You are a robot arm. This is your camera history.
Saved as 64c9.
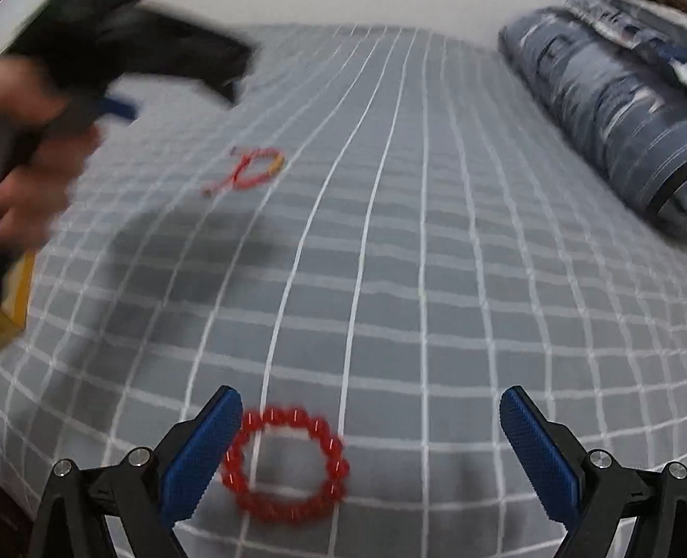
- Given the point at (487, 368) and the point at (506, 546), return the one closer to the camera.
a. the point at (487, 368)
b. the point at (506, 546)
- b
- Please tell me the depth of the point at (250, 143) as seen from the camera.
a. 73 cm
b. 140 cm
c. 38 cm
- c
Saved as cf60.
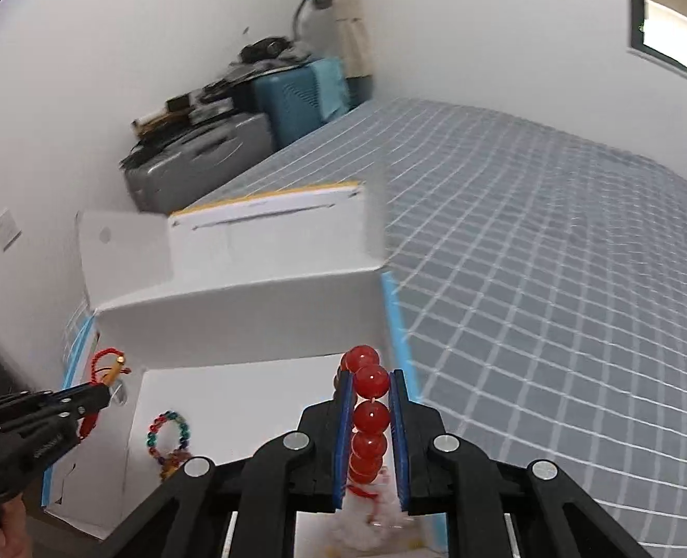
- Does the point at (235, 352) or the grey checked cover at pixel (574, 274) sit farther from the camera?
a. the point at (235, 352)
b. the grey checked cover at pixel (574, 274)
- b
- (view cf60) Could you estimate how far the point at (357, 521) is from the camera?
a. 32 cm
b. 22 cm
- b
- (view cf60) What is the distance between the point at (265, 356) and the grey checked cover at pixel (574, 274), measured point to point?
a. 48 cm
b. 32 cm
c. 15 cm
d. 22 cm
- a
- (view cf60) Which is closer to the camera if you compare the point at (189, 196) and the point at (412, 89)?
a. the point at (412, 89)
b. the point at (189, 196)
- b
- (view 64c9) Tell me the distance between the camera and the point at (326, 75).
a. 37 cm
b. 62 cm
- b
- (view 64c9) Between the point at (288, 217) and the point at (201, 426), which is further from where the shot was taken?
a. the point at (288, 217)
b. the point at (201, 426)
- a
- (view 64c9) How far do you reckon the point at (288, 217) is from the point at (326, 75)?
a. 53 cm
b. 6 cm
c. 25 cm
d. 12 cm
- a
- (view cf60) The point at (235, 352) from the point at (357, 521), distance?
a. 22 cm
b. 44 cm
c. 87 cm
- a
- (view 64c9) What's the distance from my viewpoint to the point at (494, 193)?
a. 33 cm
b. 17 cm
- a
